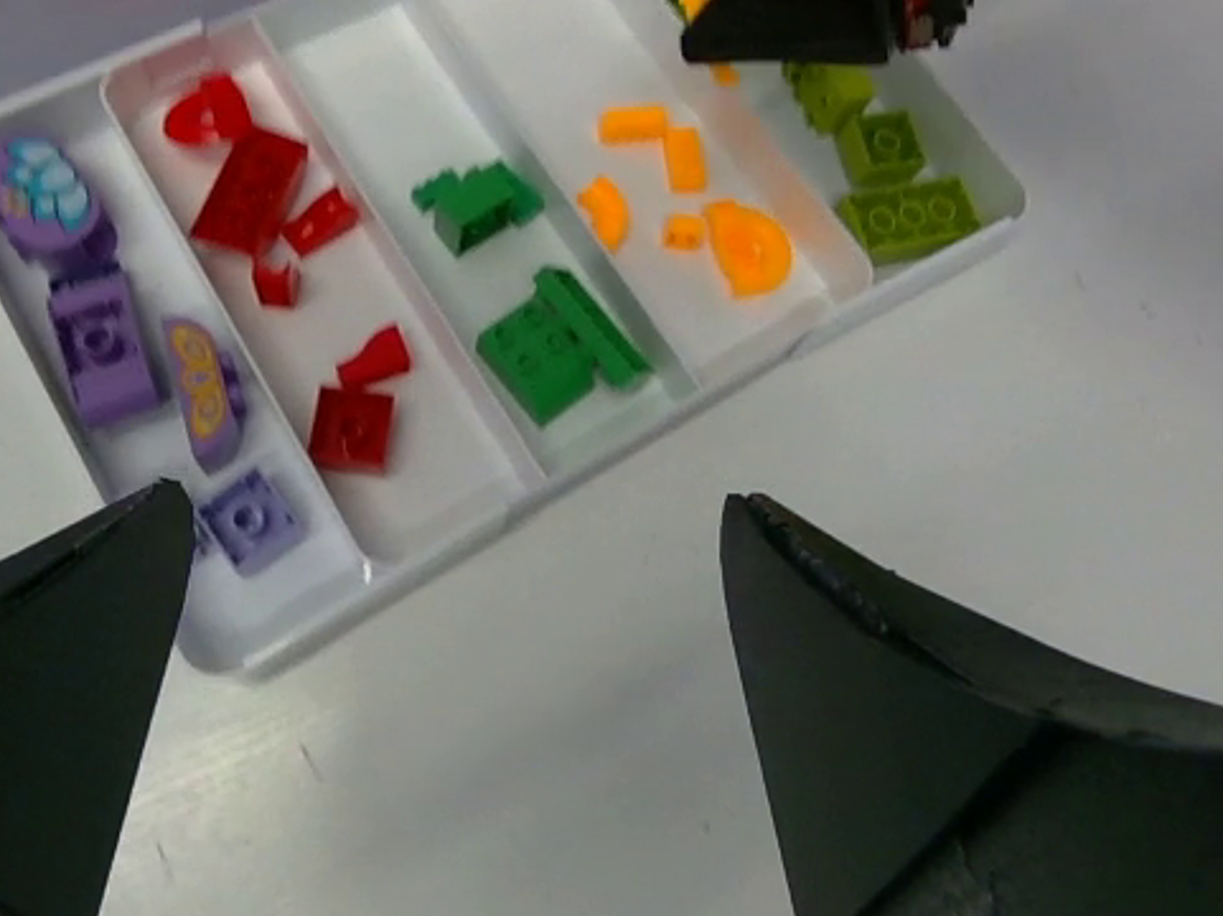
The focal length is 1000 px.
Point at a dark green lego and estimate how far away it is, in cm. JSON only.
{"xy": [476, 204], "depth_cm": 44.8}
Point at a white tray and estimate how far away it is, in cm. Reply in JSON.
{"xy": [471, 49], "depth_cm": 51.4}
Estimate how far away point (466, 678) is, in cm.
41.1
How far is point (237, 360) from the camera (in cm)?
44.3
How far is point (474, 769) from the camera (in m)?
0.400
